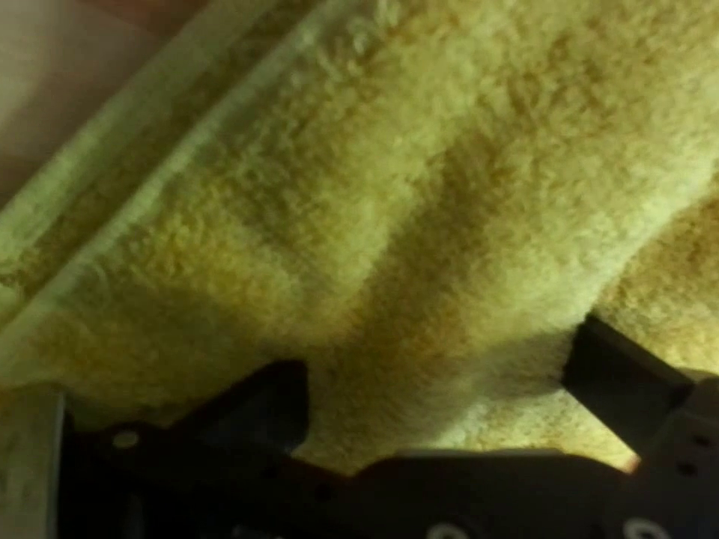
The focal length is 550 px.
Operator: So how far away from us is the surface at <275, 379> in this picture? Give it in metres. Return JSON.
Robot: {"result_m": 0.115}
Operator: Find the distance between the surface at <115, 353> and the camera. Give it in metres. Return JSON.
Robot: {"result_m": 0.107}
Operator: Camera distance of the surface at <326, 117>? Give it in metres. Return JSON.
Robot: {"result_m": 0.099}
